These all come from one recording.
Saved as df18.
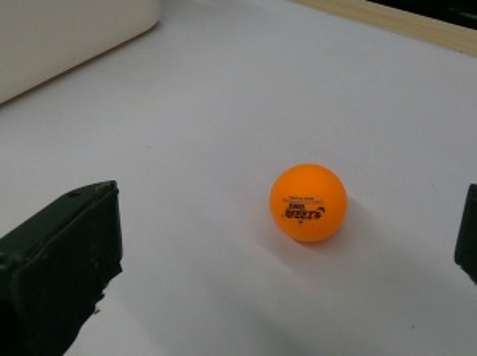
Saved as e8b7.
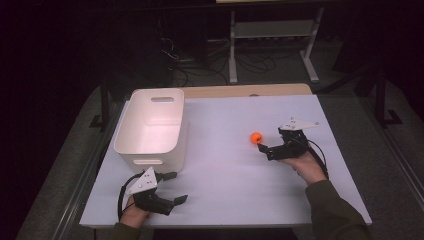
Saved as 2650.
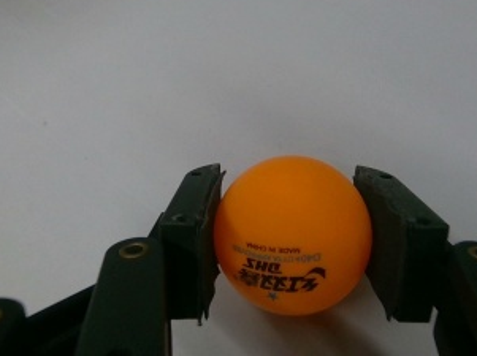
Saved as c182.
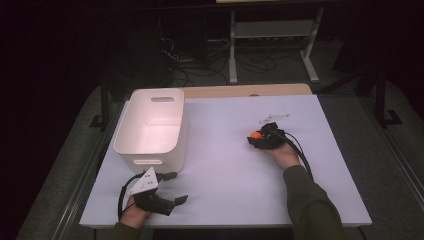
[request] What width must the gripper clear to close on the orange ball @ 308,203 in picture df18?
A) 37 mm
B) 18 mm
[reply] A
